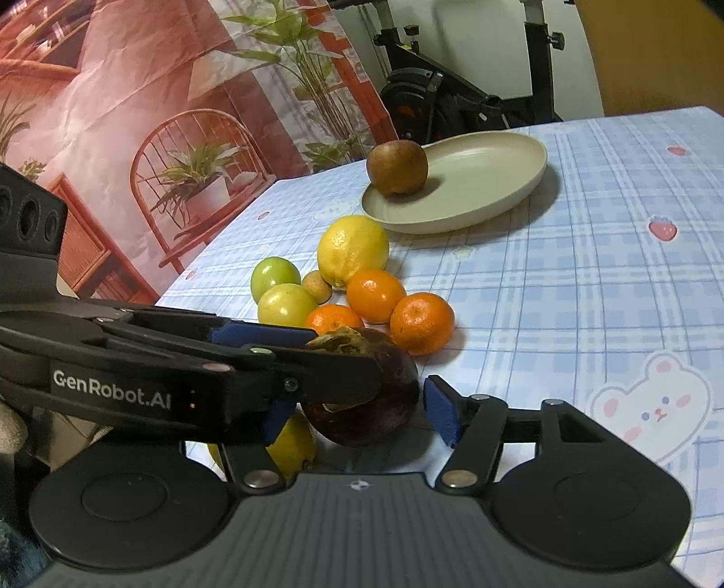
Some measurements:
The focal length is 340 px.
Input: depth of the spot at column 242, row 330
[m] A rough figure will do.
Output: Looks like 0.17 meters.
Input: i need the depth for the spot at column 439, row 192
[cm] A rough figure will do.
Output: Approximately 32 centimeters.
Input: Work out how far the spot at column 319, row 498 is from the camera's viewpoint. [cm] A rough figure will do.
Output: 5 centimeters, roughly.
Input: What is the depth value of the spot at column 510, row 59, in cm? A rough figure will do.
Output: 89 centimeters, roughly.
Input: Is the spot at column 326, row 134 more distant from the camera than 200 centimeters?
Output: No.
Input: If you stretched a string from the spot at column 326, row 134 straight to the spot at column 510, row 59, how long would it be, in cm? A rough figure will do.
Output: Estimated: 73 centimeters.
